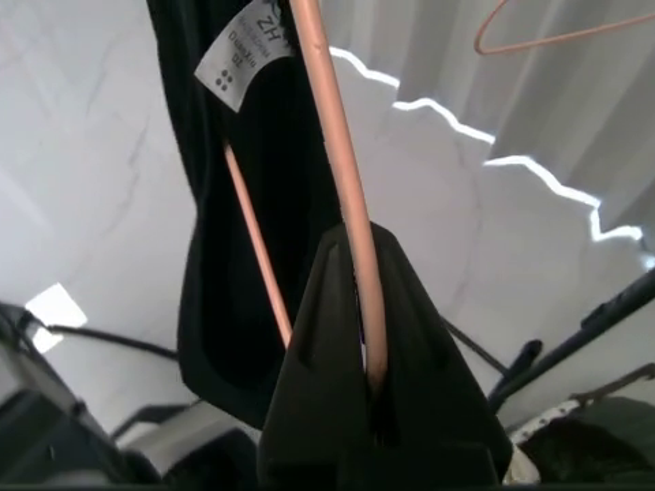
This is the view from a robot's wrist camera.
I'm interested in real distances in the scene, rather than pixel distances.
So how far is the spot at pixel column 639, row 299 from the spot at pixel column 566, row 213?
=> 0.89 m.
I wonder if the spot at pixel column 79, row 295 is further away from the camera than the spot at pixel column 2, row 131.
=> No.
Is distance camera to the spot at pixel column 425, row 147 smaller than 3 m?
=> Yes.
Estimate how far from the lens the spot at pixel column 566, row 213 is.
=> 1.42 m.
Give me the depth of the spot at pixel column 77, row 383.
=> 1.09 m.
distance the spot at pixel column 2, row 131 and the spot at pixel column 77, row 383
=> 1.02 m.
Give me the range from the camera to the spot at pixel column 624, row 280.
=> 1.30 m.
